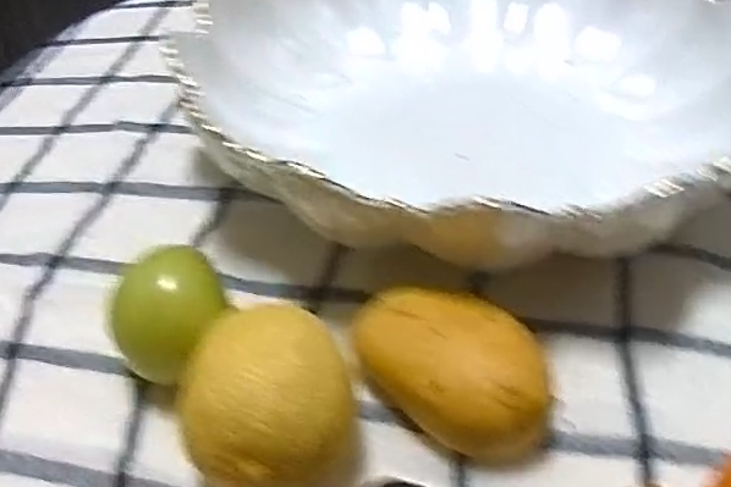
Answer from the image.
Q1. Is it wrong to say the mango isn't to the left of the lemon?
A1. no

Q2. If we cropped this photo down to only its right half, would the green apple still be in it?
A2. no

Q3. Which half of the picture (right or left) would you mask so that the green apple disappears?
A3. left

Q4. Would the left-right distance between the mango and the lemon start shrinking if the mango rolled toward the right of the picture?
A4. no

